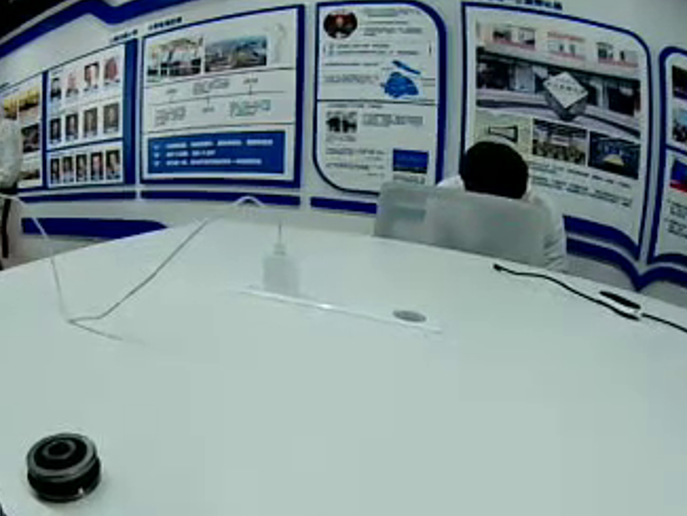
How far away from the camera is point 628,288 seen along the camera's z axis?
1903 millimetres

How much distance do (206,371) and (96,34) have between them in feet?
11.001

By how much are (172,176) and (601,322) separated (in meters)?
2.601

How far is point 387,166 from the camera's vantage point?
2.235 m

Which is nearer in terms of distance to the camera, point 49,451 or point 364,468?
point 49,451

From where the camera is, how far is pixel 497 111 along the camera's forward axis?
6.542ft

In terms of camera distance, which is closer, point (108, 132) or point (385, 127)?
point (385, 127)

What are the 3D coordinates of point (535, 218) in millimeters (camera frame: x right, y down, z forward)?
(486, -116, 1060)

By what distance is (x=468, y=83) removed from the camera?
2014mm

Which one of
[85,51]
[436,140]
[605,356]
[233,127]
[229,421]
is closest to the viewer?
[229,421]

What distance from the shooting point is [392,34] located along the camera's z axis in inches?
81.87

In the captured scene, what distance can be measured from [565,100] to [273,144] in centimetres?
154.0

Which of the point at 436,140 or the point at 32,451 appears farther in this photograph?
the point at 436,140

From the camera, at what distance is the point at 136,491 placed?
0.635ft

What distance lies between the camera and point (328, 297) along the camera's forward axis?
0.583 metres

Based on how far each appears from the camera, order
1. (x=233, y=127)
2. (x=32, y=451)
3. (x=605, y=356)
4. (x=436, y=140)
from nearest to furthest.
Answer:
(x=32, y=451) < (x=605, y=356) < (x=436, y=140) < (x=233, y=127)

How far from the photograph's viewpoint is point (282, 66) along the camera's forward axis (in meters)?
2.299

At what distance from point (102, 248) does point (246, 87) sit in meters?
1.824

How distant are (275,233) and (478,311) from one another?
629 millimetres

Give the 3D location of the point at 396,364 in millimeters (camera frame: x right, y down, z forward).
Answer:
(49, 94, 393)

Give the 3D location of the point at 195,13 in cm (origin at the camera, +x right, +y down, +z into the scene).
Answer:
(-81.8, -157.1, 238.9)

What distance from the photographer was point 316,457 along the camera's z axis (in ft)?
0.807

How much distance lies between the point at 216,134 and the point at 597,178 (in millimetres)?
2055
